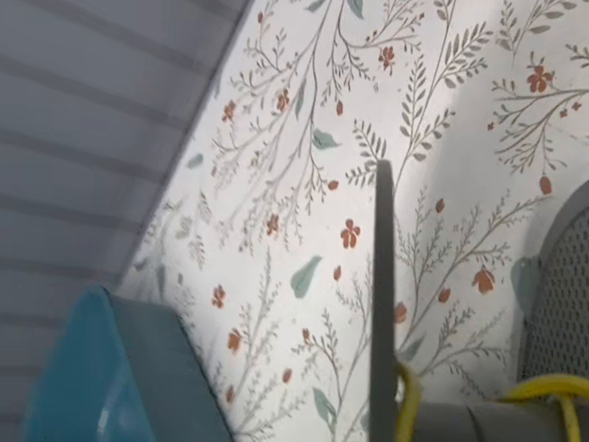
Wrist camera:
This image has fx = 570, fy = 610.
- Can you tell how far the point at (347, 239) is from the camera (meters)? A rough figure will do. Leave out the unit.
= 0.35
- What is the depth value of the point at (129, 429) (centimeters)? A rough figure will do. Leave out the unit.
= 51
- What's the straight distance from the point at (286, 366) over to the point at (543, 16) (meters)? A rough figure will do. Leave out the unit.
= 0.25
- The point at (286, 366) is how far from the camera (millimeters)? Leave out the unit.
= 376
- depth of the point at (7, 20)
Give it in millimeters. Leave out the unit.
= 475
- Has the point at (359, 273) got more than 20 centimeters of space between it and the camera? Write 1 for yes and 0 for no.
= 1
